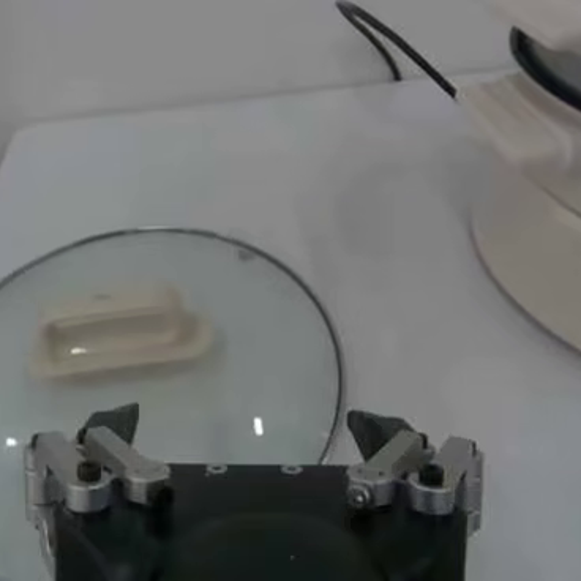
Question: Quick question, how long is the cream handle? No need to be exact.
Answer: Around 11 centimeters.

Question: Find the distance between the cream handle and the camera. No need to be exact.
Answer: Around 31 centimeters.

